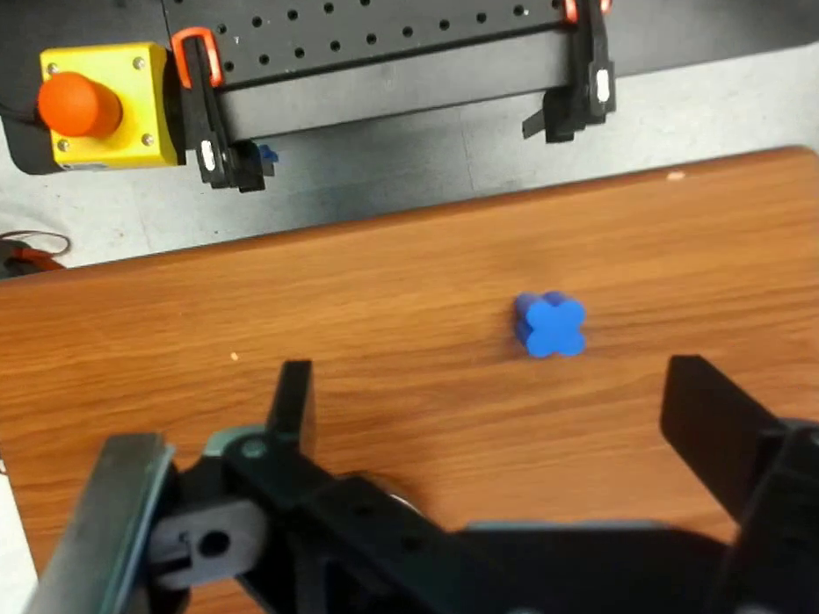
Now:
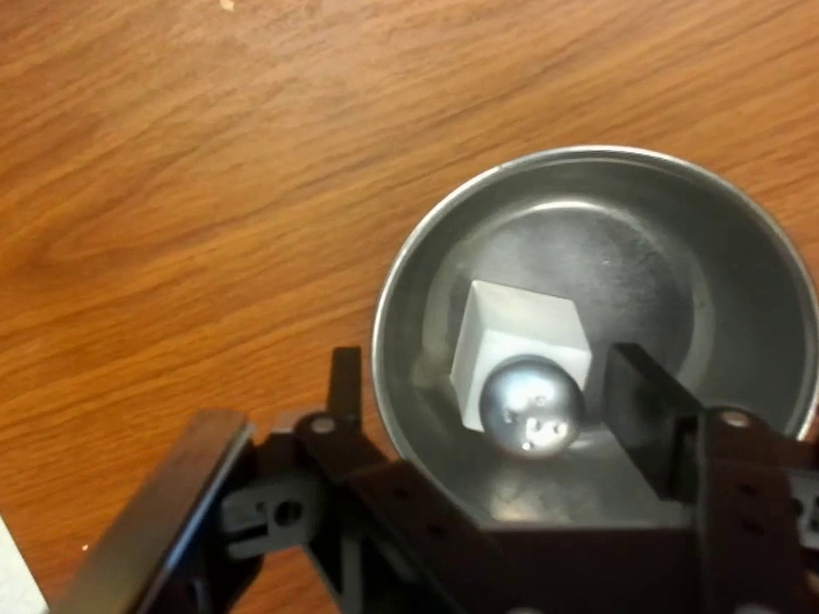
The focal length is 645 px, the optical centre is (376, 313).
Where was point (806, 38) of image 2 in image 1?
[482, 437]
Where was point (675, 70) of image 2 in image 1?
[430, 437]
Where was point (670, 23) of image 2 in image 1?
[431, 418]
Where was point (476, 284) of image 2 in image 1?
hidden
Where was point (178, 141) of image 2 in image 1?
[196, 410]
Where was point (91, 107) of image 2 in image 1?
[153, 383]
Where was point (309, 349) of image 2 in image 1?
hidden
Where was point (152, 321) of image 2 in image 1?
hidden
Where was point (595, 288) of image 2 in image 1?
hidden
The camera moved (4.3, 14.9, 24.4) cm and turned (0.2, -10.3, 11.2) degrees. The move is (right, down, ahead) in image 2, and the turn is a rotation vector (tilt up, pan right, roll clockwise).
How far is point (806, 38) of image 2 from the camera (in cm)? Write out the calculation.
Same point in image 1: (482, 437)
Lens distortion: small
With the camera's turn undone = (482, 437) rotated by (-0.2, 10.3, -11.2) degrees = (629, 410)
Disparity in y = 410 - 38 = 372 px
Pixels from centre = 410 - 313 = 97 px
Depth = (focal length · move down - pixels from centre · move ahead) / disparity = (645 · 14.9 - 97 · 24.4) / 372 = (9610.5 - 2366.8) / 372 = 7243.7 / 372 = 19.5 cm
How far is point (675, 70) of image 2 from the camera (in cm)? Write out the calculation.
Same point in image 1: (430, 437)
Lens distortion: small
With the camera's turn undone = (430, 437) rotated by (-0.2, 10.3, -11.2) degrees = (574, 419)
Disparity in y = 419 - 70 = 349 px
Pixels from centre = 419 - 313 = 106 px
Depth = (focal length · move down - pixels from centre · move ahead) / disparity = (645 · 14.9 - 106 · 24.4) / 349 = (9610.5 - 2586.4) / 349 = 7024.1 / 349 = 20.1 cm
